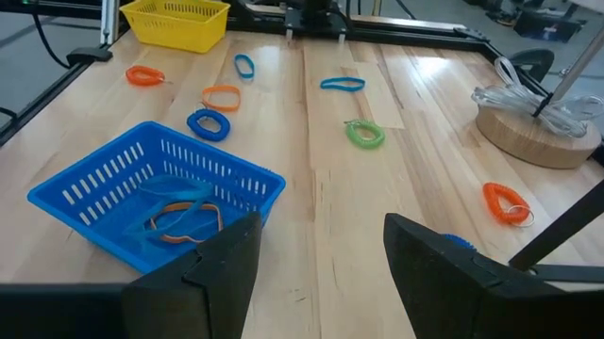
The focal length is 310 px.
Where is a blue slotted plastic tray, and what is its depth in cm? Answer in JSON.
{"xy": [89, 196], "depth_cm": 25.2}
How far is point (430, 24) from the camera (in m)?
0.719
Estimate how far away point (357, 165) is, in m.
0.355
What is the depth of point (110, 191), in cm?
26.9
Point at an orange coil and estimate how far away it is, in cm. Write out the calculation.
Pixel: (494, 189)
Opposite edges: (485, 184), (522, 221)
Apparent size = √((522 − 485)² + (221 − 184)²) = 52 px
True size ≈ 5.2 cm
Depth = focal length × true size ÷ apparent size = 310 × 5.2 ÷ 52 = 31.0 cm
